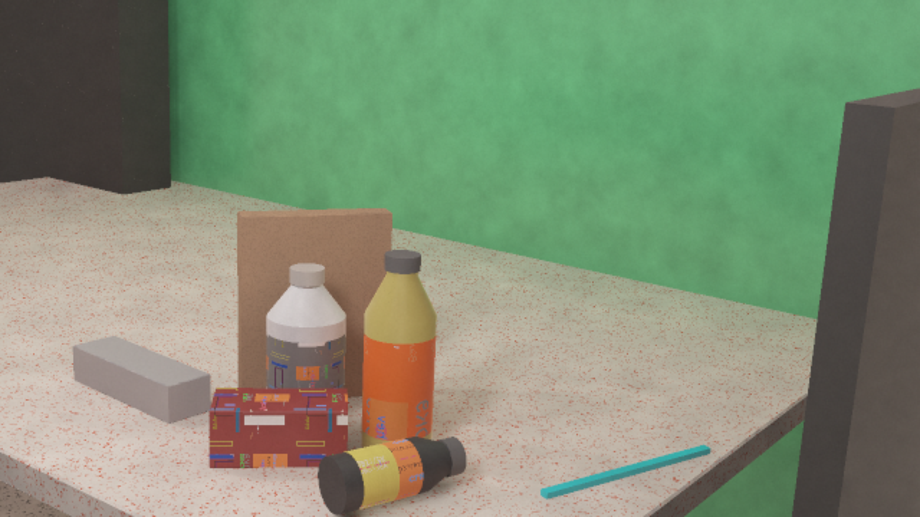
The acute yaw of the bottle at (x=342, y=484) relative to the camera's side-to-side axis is 35 deg.
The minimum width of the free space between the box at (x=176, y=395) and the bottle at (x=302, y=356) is 5 centimeters.
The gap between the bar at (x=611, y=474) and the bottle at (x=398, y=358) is 12 centimeters.
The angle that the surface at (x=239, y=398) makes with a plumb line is 90 deg.
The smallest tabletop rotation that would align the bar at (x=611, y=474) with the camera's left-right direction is 34 deg.
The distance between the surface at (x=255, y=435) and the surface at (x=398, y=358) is 13 centimeters.
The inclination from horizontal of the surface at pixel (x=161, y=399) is 90 deg.
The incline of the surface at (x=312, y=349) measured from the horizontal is 90 deg.
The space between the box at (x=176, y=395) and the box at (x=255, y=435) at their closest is 6 centimeters.
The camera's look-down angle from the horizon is 14 deg.
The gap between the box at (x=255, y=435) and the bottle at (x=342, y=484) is 4 centimeters.
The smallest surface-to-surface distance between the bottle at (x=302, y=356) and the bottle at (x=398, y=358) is 3 centimeters.
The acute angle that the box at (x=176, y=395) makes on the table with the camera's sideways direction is 40 deg.
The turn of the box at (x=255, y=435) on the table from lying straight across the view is 6 deg.
